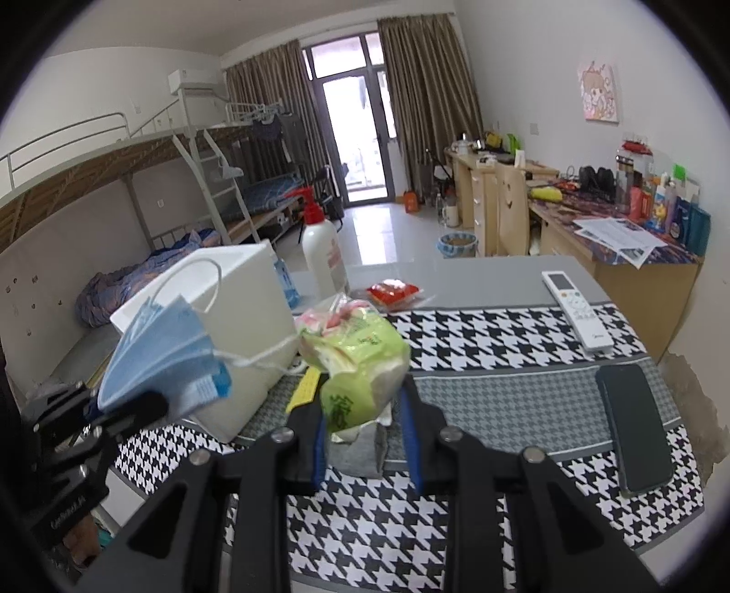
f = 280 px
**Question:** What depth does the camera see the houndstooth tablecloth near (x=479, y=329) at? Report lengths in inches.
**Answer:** 14.0 in.

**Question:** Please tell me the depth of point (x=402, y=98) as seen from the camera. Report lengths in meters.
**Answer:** 2.775 m.

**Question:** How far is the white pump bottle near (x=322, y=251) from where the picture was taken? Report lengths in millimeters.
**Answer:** 379 mm.

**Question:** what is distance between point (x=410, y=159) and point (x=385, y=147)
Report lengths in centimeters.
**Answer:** 43.0 cm.

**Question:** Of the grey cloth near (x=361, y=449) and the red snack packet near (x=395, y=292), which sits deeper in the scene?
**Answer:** The red snack packet.

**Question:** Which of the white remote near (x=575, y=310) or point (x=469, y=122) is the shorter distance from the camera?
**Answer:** The white remote near (x=575, y=310).

